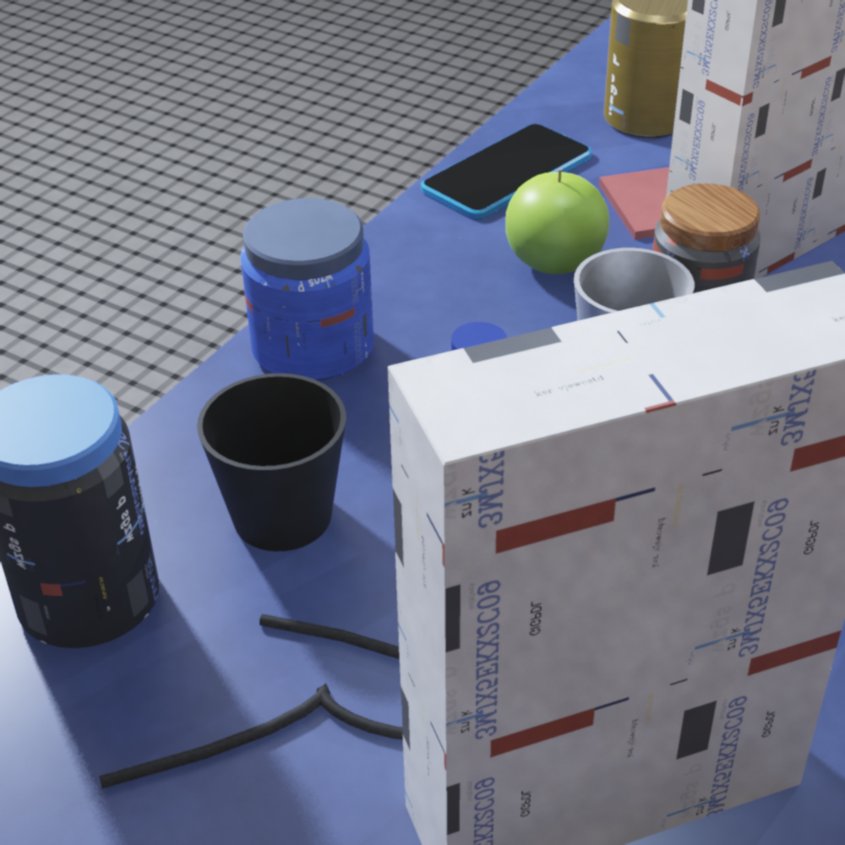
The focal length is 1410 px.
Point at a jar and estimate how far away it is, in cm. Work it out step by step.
Location: (308, 288)
Endpoints: (245, 292), (371, 286)
Size in pixels = √((371 − 245)² + (292 − 286)²) = 126 px
Actual size ≈ 8.3 cm
Distance = focal length × actual size ÷ size in pixels = 1410 × 8.3 ÷ 126 = 92.9 cm
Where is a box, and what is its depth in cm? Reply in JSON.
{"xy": [620, 564], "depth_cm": 54.6}
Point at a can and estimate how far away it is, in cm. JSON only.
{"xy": [644, 66], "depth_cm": 115.6}
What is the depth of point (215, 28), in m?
2.953
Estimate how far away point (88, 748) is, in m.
0.731
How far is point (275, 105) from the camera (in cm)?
269.4
